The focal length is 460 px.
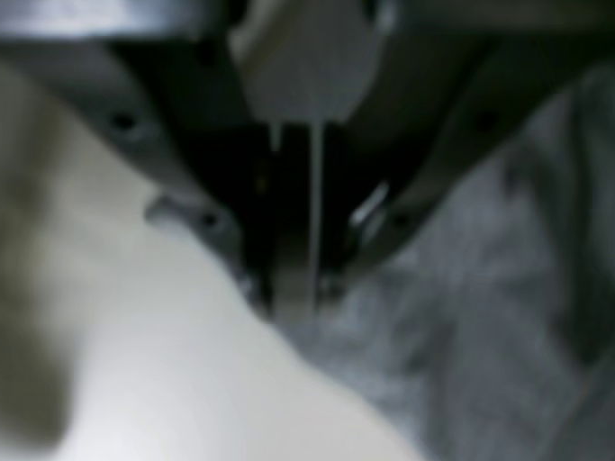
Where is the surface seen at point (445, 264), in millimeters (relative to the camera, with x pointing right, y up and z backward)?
(67, -17, -224)

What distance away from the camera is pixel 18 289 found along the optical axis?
224mm

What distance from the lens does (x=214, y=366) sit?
23.5 centimetres

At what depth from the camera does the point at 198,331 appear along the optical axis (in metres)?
0.23

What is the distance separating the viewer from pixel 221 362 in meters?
0.23

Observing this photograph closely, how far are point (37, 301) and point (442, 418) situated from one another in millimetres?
210

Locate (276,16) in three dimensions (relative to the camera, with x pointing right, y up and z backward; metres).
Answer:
(-0.013, 0.089, -0.198)

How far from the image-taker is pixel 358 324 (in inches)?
9.05

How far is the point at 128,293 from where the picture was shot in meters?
0.23

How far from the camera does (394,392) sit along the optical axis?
239 millimetres

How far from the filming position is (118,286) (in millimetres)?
224

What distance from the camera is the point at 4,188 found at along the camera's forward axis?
0.696 feet

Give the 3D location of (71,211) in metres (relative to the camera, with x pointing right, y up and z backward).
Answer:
(-0.108, 0.008, -0.215)

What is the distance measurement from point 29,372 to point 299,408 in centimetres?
13.4

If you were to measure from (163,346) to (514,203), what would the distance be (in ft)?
0.60

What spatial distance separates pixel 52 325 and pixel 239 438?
0.359ft

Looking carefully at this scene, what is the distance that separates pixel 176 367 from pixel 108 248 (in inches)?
2.72

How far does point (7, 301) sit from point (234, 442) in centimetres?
13.1
